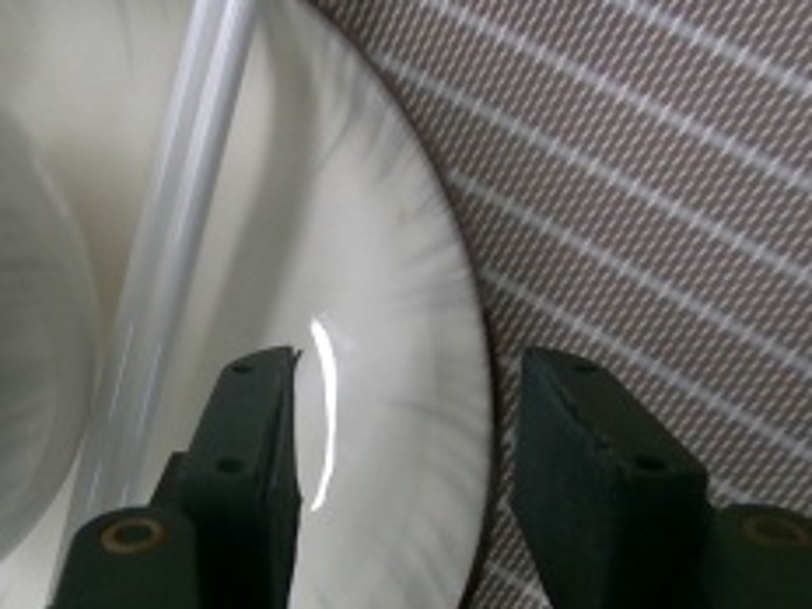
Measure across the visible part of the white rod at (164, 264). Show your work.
Physical size ≈ 1.4 cm
Edges: (130, 256), (195, 271)
Size in pixels = √((195 − 130)² + (271 − 256)²) = 67 px
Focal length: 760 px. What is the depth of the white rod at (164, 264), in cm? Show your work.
Depth = focal length × physical size / size in pixels = 760 × 1.4 / 67 = 15.9 cm
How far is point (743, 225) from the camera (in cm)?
12.9
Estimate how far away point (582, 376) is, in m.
0.093
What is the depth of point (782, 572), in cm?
6.5
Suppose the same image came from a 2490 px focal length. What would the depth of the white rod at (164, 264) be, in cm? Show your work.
Depth = focal length × physical size / size in pixels = 2490 × 1.4 / 67 = 52.0 cm
